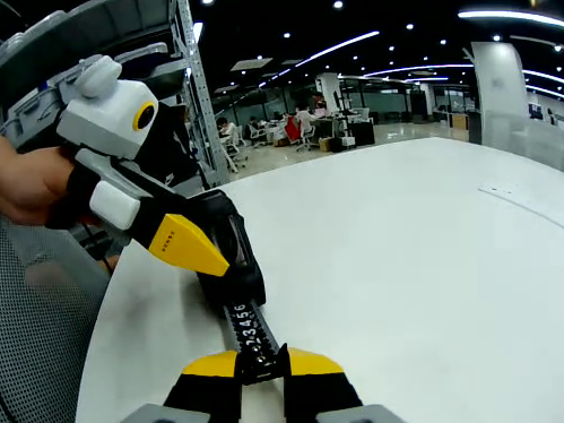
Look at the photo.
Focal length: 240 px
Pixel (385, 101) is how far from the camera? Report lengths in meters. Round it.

5.59 m

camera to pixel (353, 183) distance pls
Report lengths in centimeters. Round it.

42 cm

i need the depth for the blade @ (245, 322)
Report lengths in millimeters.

132 mm

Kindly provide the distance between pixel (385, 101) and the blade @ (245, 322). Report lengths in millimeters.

6910 mm

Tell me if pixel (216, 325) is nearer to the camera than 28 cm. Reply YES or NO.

YES

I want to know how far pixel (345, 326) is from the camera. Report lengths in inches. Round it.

6 in

